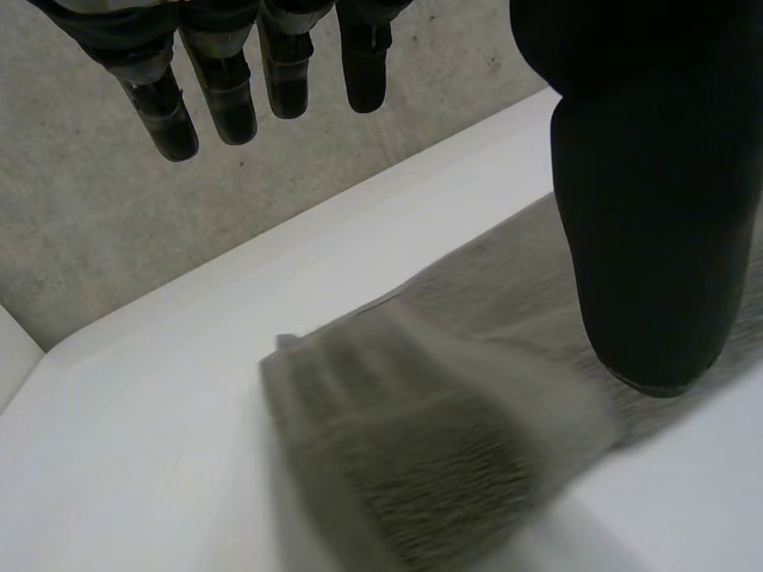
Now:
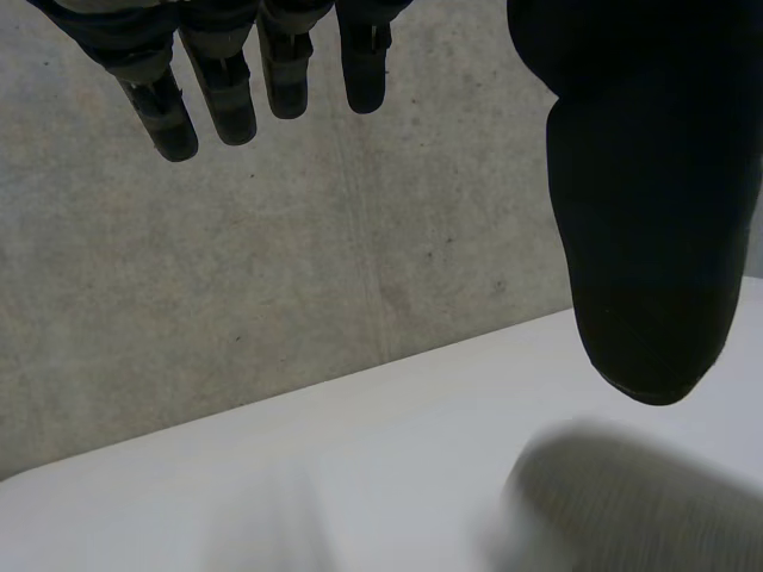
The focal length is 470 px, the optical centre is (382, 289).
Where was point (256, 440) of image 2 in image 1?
[285, 244]
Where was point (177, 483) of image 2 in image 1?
[220, 289]
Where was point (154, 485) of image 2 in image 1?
[199, 297]
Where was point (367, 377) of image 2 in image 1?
[379, 178]
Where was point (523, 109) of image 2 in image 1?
out of view
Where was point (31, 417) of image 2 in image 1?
[68, 278]
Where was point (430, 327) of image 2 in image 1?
[431, 119]
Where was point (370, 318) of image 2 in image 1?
[368, 119]
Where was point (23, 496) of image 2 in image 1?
[85, 340]
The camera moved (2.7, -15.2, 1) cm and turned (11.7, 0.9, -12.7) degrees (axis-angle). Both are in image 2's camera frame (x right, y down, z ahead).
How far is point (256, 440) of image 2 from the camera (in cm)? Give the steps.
Match in image 1: (285, 244)
Lens distortion: small
Without the rotation = (285, 244) rotated by (-11.7, -0.9, 12.7) degrees = (279, 318)
Parallax in y = 318 − 440 = -122 px
Pixels from centre = 318 − 289 = 29 px
Depth = (focal length × move down − pixels from centre × move ahead) / parallax = (470 × (-15.2) − 29 × 1) / (-122) = (-7144 − 29) / (-122) = -7173 / (-122) = 58.8 cm
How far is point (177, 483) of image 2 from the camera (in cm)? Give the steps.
Match in image 1: (220, 289)
Lens distortion: small
Without the rotation = (220, 289) rotated by (-11.7, -0.9, 12.7) degrees = (203, 348)
Parallax in y = 348 − 483 = -135 px
Pixels from centre = 348 − 289 = 59 px
Depth = (focal length × move down − pixels from centre × move ahead) / parallax = (470 × (-15.2) − 59 × 1) / (-135) = (-7144 − 59) / (-135) = -7203 / (-135) = 53.4 cm
